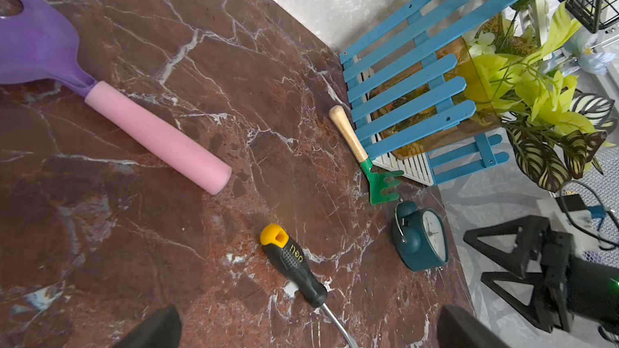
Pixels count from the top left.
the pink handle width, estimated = 2cm
